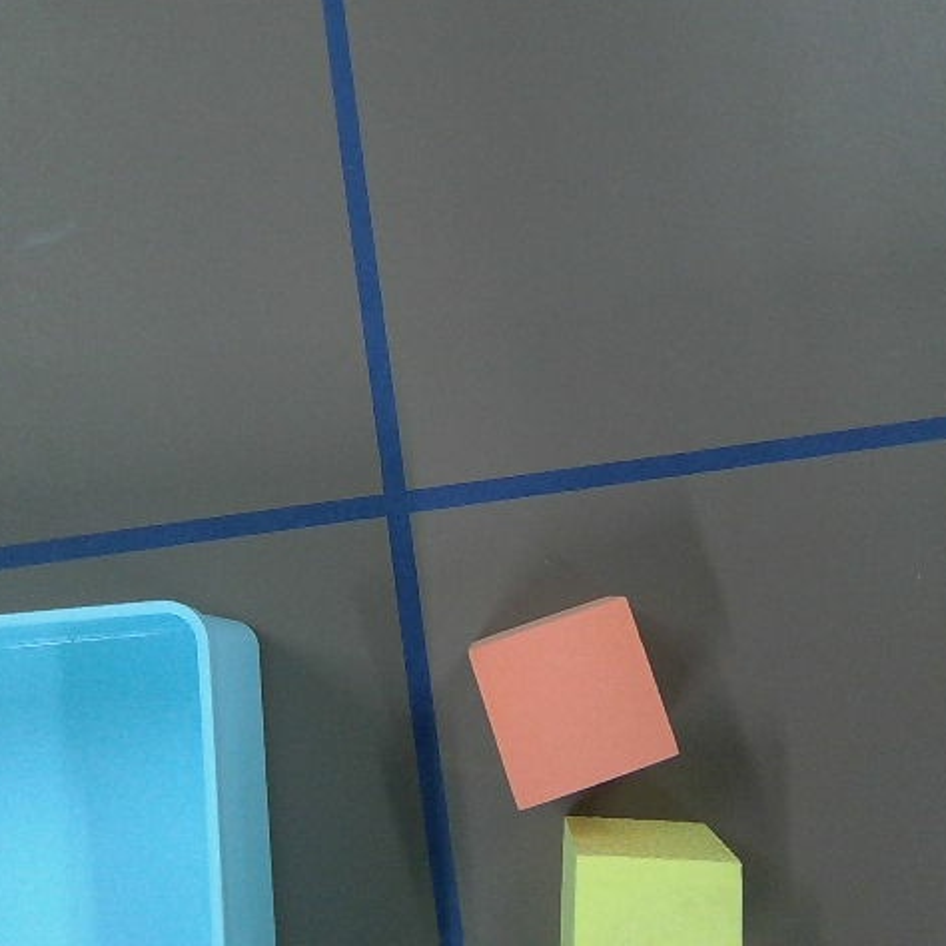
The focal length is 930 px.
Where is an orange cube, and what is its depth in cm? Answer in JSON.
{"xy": [569, 695], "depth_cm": 34.3}
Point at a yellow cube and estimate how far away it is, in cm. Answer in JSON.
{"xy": [645, 881], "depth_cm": 33.4}
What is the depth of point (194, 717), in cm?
39.8
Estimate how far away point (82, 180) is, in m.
0.429
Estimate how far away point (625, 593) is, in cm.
40.7
